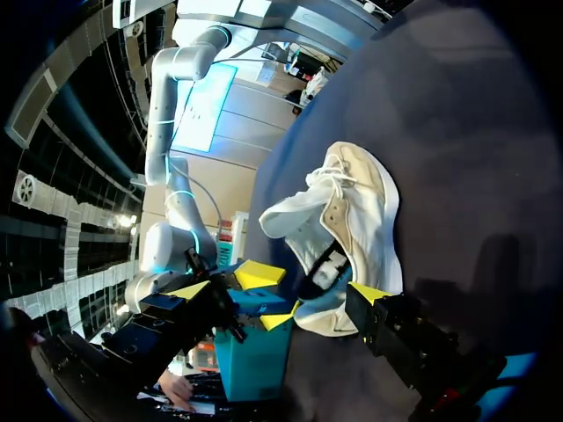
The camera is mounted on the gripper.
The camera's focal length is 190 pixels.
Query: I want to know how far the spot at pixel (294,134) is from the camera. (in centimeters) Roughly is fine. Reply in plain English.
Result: It's 64 cm away.
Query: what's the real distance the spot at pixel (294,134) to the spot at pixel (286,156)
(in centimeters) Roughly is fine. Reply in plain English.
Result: Roughly 9 cm in a straight line.
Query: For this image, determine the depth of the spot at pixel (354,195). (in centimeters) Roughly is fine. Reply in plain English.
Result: Somewhere near 20 cm.
